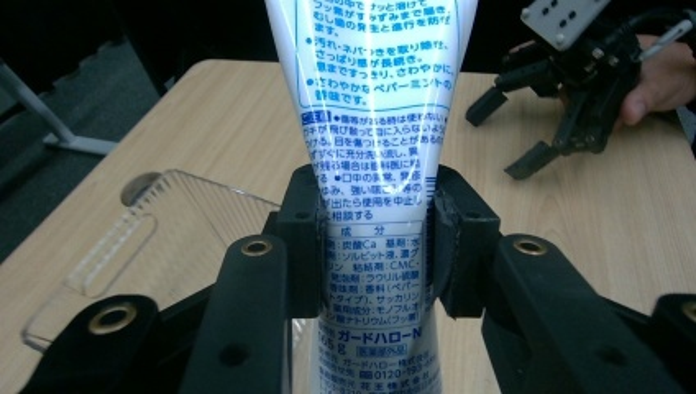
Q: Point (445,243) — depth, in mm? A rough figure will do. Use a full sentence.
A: Point (445,243) appears at a camera distance of 85 millimeters.
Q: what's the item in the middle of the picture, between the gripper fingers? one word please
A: tube
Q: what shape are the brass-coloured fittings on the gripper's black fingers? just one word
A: round
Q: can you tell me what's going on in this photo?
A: a black gripper is holding a white tube with blue japanese text over a light wooden table, with a clear plastic tray on the left and another gripper by a person's hand at the top right.
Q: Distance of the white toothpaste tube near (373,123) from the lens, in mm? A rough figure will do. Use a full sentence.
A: From where the picture was taken, the white toothpaste tube near (373,123) is about 87 millimeters away.
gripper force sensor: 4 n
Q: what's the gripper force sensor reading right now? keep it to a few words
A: it reads 4 n
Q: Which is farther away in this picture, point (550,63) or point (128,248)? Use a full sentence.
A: Comparing point (550,63) with point (128,248), the object at greater depth is point (550,63).
